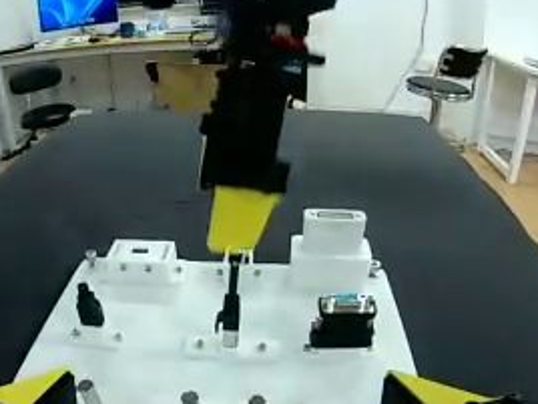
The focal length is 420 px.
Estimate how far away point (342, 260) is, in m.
0.299
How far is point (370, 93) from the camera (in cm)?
290.6
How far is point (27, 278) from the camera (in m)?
0.339
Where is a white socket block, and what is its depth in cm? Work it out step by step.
Pixel: (334, 232)
Endpoints: (304, 233), (364, 233)
Size in the image = 364 − 304 = 60 px
True size ≈ 4.4 cm
Depth = focal length × true size ÷ size in the image = 420 × 4.4 ÷ 60 = 30.8 cm
